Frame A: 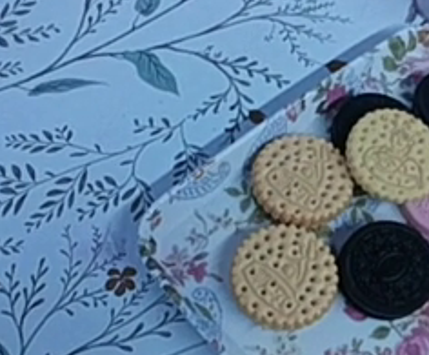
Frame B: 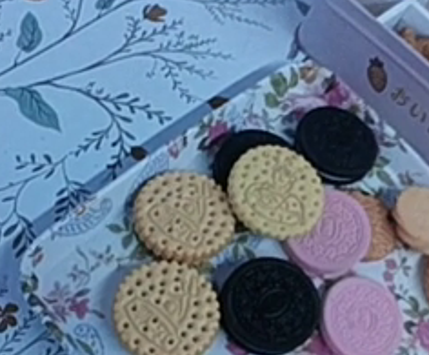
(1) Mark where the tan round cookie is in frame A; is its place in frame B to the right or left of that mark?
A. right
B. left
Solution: B
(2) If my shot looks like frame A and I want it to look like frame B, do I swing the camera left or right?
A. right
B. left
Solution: A
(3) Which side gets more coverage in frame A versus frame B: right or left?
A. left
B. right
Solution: A
